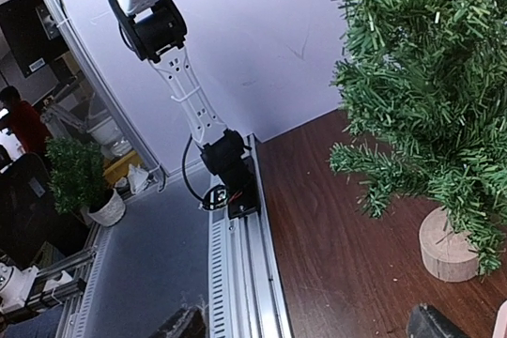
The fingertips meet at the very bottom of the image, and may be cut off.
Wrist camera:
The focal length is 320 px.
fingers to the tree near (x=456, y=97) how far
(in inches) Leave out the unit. 8.3
